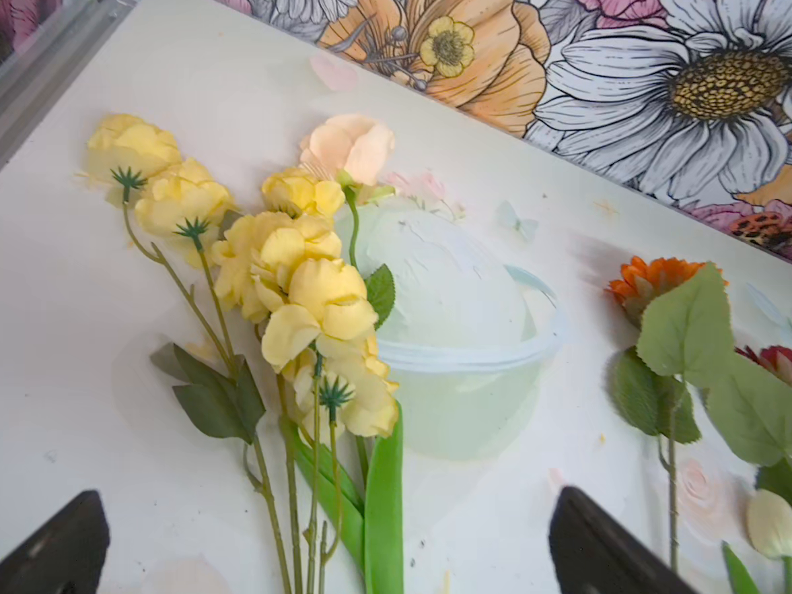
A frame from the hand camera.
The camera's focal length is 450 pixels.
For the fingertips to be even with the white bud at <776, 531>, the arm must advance 5.6 in.
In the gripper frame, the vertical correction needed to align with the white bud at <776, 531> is 8.4 in down.
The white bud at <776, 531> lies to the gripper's right.
